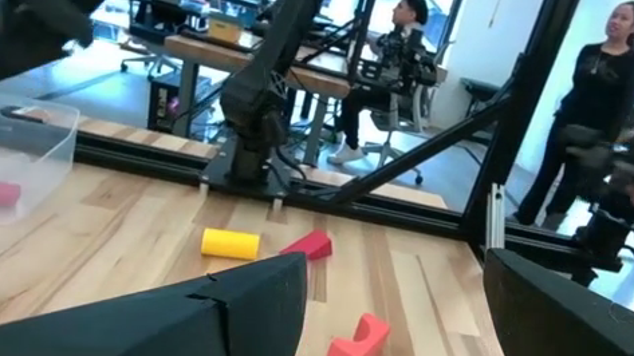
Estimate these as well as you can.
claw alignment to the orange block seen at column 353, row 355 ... Left: 13 millimetres, then down: 200 millimetres
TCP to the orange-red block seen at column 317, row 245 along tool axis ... 396 millimetres
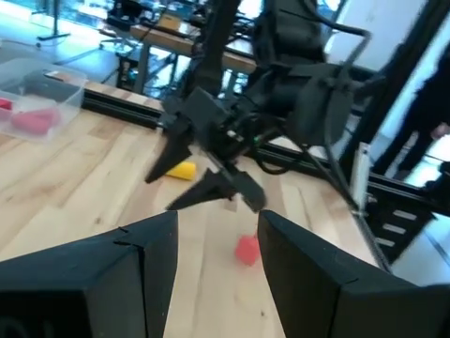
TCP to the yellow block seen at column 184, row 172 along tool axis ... 403 millimetres
